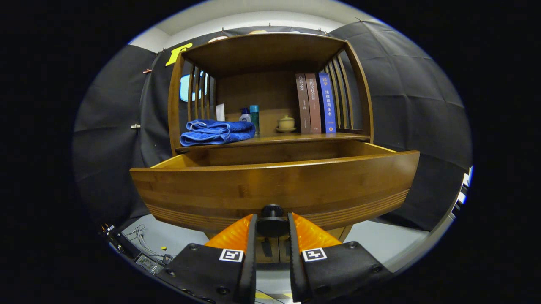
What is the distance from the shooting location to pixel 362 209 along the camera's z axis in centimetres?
15.5

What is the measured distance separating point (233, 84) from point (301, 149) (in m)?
0.504

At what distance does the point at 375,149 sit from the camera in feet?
0.807

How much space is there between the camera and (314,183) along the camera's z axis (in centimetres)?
14.4

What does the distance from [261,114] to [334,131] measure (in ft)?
1.126

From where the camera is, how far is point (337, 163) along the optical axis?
0.139 m

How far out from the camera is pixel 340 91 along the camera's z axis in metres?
0.403

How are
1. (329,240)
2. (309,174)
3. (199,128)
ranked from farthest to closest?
1. (199,128)
2. (309,174)
3. (329,240)

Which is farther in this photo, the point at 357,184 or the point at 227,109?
the point at 227,109

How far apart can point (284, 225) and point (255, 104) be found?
0.611 m

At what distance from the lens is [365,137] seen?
0.296 meters

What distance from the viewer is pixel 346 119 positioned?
428mm

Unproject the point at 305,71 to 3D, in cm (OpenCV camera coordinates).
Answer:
(15.7, -49.2, 55.3)

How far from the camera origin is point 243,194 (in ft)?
0.478

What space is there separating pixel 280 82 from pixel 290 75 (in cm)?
6.8

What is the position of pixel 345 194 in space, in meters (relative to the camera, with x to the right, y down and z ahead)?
(0.088, 0.051, 0.149)

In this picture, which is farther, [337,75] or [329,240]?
[337,75]

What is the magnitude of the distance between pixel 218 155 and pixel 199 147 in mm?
114

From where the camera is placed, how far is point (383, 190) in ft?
0.491

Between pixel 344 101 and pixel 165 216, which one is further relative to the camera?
pixel 344 101

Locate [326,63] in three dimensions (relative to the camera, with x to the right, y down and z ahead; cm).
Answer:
(22.9, -47.4, 43.2)

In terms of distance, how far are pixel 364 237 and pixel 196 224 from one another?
0.634m

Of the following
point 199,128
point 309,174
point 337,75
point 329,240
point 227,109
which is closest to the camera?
point 329,240
